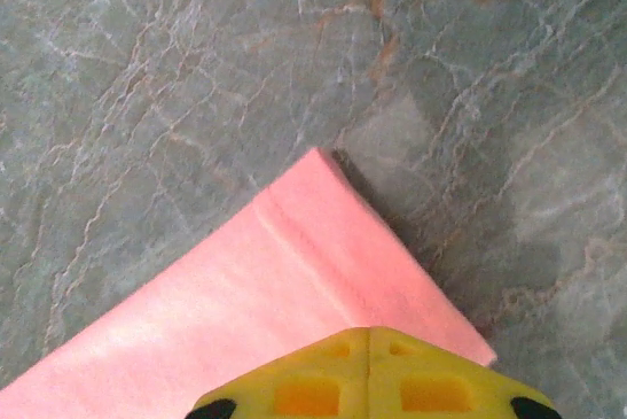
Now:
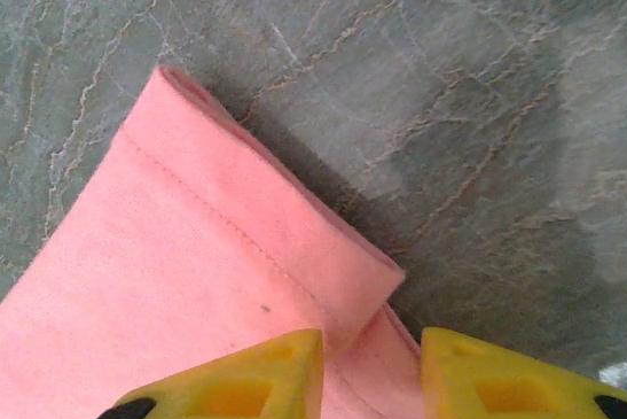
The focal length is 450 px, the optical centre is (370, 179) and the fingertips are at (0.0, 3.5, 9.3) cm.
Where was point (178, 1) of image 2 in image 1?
[171, 153]
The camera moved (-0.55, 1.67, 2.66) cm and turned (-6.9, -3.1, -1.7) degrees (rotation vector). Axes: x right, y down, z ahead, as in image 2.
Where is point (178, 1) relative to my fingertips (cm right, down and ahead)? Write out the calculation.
Match in image 1: (171, 153)
Lens distortion: small
Corrected for the turn = (171, 153) rotated by (6.9, 3.1, 1.7) degrees = (198, 94)
Parallax in y = 94 − 1 = 93 px
Pixels from centre = 94 − 179 = -85 px
Depth = (focal length × move down − pixels from centre × move ahead) / parallax = (450 × 1.67 − (-85) × 2.66) / 93 = (751.5 − (-226.1)) / 93 = 977.6 / 93 = 10.5 cm
Right of the camera = (x − centre x) × depth / focal length = (178 − 370) × 10.5 / 450 = -4.5 cm
Down from the camera = (y − centre y) × depth / focal length = (1 − 179) × 10.5 / 450 = -4.2 cm
From the fingertips = (right, down, depth) − fingertips = (-4.5, -4.2, 10.5) − (0.0, 3.5, 9.3) = (-4.5, -7.7, 1.2) cm
Between the fingers? no
